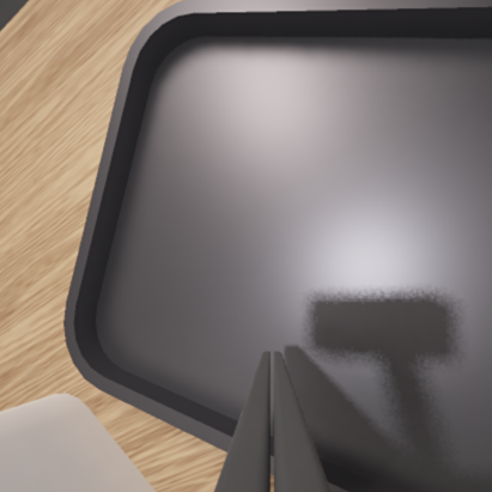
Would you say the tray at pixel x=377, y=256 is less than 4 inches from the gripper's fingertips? Yes
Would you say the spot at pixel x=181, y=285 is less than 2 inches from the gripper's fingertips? No
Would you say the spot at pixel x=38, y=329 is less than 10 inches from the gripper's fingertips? Yes
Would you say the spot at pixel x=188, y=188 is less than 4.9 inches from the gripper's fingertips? Yes
